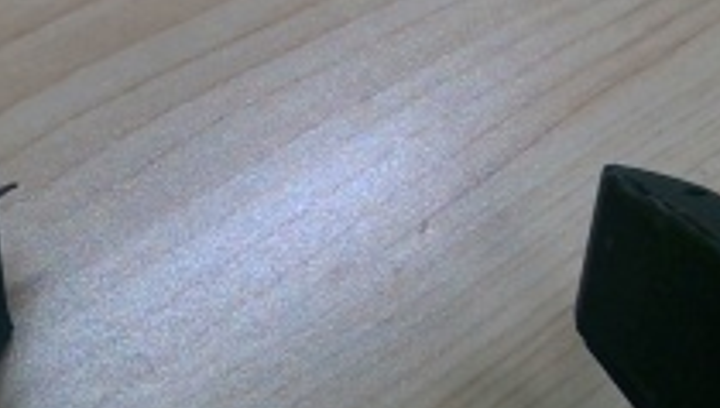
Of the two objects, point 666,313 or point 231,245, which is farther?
point 231,245

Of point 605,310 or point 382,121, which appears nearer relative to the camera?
point 605,310

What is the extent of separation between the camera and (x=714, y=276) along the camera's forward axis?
0.081 meters

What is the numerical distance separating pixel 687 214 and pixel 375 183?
5.1cm

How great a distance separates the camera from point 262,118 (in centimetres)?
12.6

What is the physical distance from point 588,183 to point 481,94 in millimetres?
24

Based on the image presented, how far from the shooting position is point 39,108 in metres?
0.115

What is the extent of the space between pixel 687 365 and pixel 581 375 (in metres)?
0.034

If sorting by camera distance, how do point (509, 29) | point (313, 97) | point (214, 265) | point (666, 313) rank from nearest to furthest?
point (666, 313) < point (214, 265) < point (313, 97) < point (509, 29)

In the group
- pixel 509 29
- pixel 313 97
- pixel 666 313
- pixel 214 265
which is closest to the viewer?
pixel 666 313

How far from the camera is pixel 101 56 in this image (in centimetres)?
12.3

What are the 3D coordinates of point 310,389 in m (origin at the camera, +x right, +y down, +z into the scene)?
(-0.007, 0.026, 0.106)

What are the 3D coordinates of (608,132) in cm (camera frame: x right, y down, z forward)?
(4.5, -1.3, 14.5)

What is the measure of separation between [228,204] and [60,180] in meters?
0.026

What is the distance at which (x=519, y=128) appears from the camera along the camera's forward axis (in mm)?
140

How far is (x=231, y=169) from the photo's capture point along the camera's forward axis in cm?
11.9

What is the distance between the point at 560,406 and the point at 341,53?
0.230 feet

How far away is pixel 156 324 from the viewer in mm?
104

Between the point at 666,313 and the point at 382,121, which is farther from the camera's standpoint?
the point at 382,121

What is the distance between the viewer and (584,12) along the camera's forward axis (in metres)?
0.160

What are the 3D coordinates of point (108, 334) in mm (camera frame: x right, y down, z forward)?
(-36, 18, 101)

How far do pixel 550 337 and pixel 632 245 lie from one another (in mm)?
32

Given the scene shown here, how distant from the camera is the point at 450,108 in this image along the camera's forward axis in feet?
0.453
